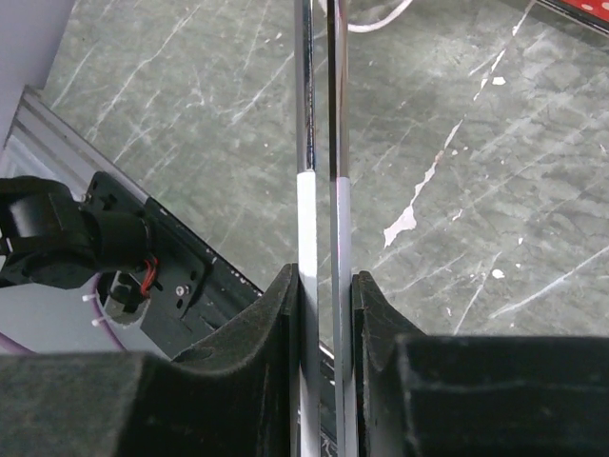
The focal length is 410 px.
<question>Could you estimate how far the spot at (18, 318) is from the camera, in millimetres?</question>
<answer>About 590 mm from the camera.</answer>
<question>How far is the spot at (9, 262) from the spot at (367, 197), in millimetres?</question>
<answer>~277 mm</answer>
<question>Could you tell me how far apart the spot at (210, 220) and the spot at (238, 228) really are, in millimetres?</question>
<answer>I get 35 mm.</answer>
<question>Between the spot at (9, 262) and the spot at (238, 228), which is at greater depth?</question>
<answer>It would be the spot at (238, 228).</answer>
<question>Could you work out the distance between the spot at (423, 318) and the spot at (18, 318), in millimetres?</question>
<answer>I'd say 549 mm.</answer>
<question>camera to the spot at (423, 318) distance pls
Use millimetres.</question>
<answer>Depth: 317 mm.</answer>
